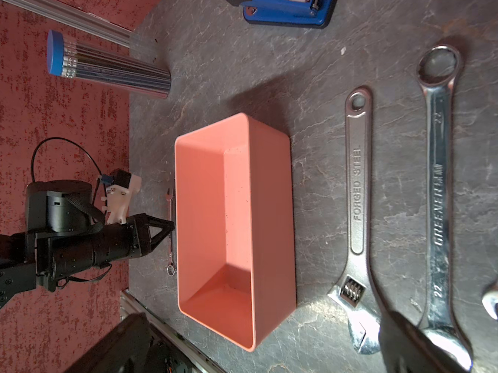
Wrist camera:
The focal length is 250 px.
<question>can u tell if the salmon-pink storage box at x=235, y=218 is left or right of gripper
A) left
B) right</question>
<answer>A) left</answer>
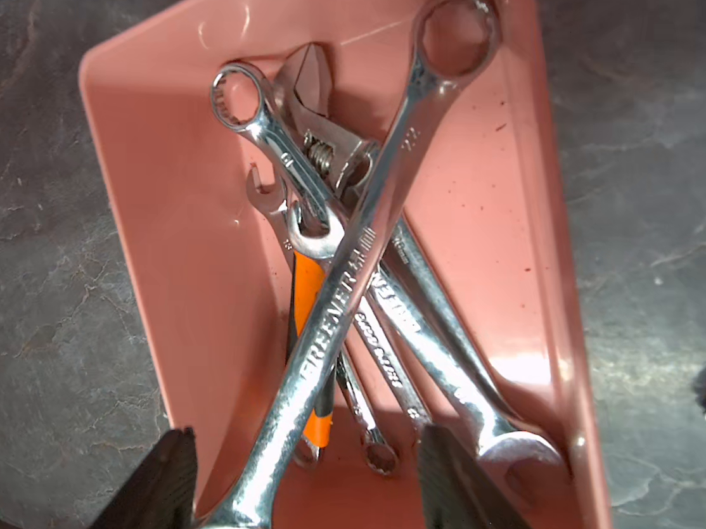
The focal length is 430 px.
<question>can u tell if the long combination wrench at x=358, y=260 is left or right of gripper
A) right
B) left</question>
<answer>A) right</answer>
